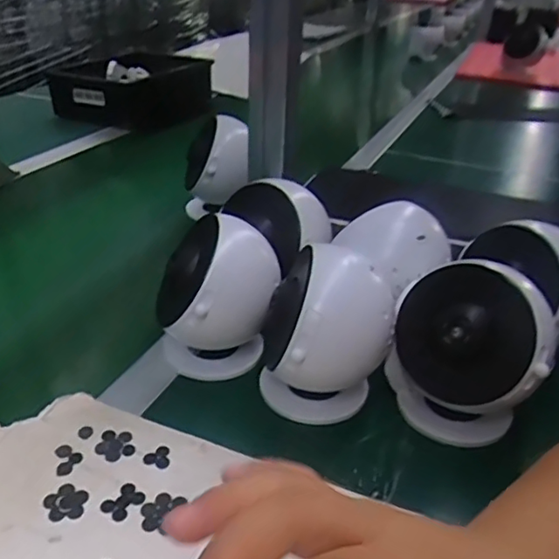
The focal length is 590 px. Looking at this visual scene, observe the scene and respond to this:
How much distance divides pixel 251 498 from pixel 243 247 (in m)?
0.291

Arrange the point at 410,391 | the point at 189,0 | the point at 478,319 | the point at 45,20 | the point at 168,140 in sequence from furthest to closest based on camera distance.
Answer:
the point at 189,0 > the point at 45,20 > the point at 168,140 > the point at 410,391 > the point at 478,319

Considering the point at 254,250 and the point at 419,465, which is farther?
the point at 254,250

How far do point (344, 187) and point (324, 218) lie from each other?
18.7 cm

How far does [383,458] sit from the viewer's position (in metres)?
0.423

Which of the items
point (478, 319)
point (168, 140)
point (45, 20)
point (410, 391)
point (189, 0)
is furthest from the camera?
point (189, 0)

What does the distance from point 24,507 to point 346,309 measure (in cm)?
24.1

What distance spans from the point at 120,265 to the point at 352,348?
1.185 metres

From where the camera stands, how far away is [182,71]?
1.324 meters

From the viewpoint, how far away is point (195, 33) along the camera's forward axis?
2556 mm

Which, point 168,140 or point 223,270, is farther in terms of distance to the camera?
point 168,140

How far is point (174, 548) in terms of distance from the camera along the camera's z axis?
35.0 centimetres

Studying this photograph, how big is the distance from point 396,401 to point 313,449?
0.267 feet

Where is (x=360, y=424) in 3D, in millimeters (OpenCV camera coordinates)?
(61, 108, 445)

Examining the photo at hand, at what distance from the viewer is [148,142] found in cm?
125.6

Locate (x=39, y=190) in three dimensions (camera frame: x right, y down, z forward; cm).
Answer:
(-55.3, -20.4, 136.8)

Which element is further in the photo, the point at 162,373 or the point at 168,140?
the point at 168,140

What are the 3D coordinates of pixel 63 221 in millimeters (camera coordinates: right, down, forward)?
(-518, -139, 1423)

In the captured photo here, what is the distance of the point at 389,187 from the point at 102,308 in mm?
1066

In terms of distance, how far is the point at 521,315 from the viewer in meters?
0.391

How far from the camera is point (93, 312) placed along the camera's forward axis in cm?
156.5

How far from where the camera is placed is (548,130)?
45.46 inches

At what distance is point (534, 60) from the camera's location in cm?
132.0
